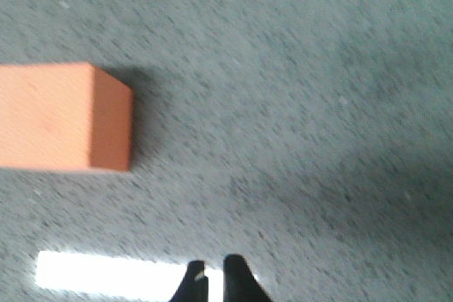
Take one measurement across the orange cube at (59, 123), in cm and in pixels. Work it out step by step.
Actual size ≈ 5.9 cm
Opposite edges: (58, 170), (62, 64)
Apparent size = √((62 - 58)² + (170 - 64)²) = 106 px
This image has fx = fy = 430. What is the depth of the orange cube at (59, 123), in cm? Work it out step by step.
Distance from the camera = focal length · actual size / apparent size = 430 · 5.9 / 106 = 23.9 cm
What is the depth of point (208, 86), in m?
0.293
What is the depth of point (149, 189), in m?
0.295
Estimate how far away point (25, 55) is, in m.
0.316
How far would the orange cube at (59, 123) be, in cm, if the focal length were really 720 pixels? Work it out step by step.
Distance from the camera = focal length · actual size / apparent size = 720 · 5.9 / 106 = 40.1 cm
